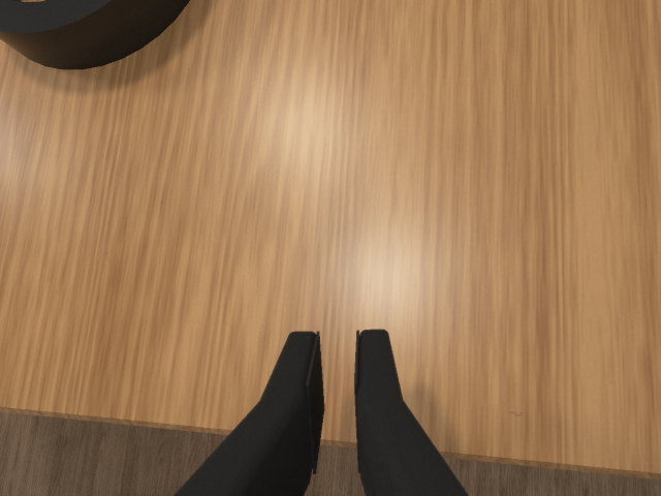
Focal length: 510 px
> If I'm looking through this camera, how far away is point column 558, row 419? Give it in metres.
0.143 m.
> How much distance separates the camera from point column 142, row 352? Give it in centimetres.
17.8 cm.
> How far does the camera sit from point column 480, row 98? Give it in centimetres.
16.8 cm.
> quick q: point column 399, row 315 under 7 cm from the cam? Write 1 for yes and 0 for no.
0
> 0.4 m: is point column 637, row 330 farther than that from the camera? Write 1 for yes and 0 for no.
0
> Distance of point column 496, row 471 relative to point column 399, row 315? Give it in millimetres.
855 mm.
